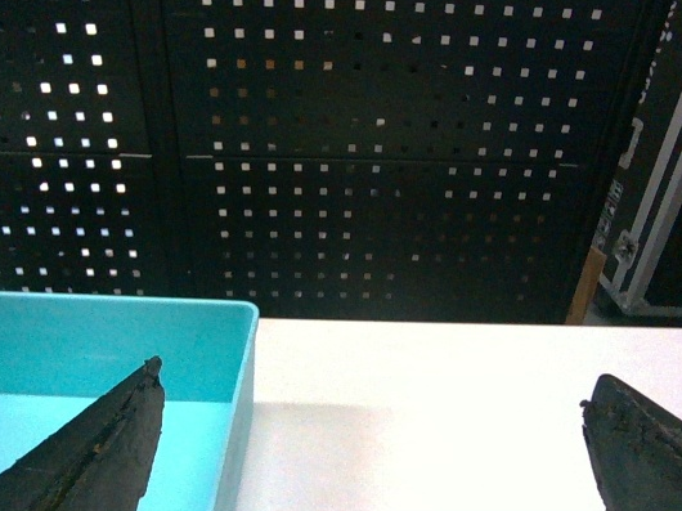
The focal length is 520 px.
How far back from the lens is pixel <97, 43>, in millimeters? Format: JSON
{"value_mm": 642}
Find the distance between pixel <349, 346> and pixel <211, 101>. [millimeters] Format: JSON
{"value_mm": 390}
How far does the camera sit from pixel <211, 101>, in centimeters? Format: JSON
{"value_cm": 68.4}
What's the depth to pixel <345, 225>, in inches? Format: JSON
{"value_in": 31.1}
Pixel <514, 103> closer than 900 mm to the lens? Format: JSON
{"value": true}
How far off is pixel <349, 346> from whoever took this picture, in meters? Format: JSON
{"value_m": 0.504}
